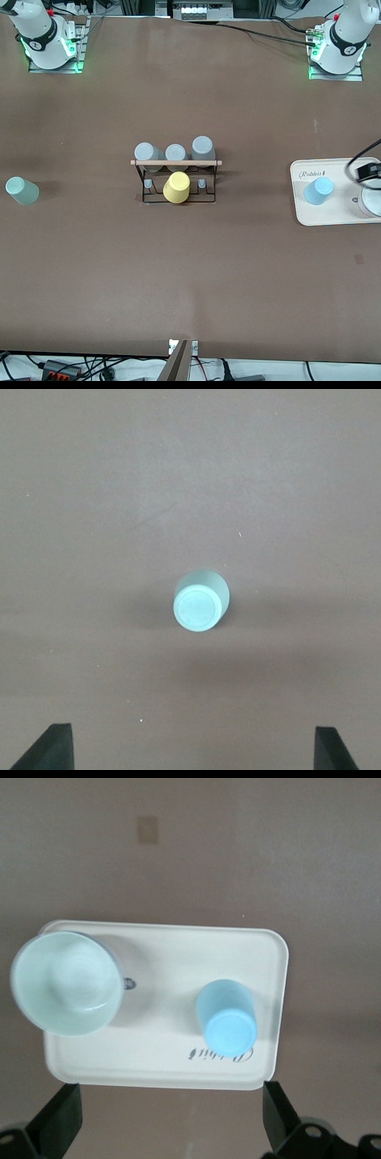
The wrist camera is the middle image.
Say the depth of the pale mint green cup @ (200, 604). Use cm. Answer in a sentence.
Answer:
The z-distance from the camera to the pale mint green cup @ (200, 604) is 47.9 centimeters.
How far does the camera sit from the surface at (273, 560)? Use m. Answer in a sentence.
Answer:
The surface at (273, 560) is at a depth of 0.547 meters.
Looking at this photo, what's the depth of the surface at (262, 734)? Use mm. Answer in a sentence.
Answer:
The z-distance from the camera to the surface at (262, 734) is 579 millimeters.
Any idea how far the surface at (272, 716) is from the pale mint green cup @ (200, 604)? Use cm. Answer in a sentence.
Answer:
The straight-line distance between the surface at (272, 716) and the pale mint green cup @ (200, 604) is 21.8 centimeters.
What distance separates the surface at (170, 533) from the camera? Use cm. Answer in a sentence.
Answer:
In camera coordinates, the surface at (170, 533) has a depth of 55.6 centimeters.
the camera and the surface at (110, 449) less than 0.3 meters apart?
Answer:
no
